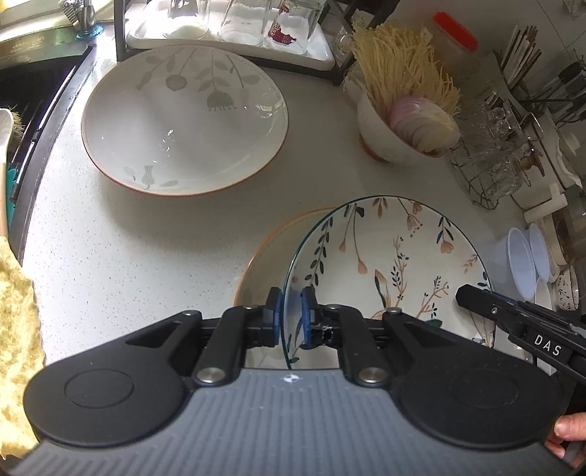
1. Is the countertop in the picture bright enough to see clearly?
Yes, the countertop is well lit and easy to see.
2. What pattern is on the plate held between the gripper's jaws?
It has a pattern of leafy sprigs and flowers on a white background.
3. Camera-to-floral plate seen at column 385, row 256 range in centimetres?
~21.5 centimetres.
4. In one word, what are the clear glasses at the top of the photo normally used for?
Drinking
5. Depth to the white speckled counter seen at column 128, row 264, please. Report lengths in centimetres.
~17.8 centimetres.
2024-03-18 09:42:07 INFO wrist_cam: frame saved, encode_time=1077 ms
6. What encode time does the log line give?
1077 ms
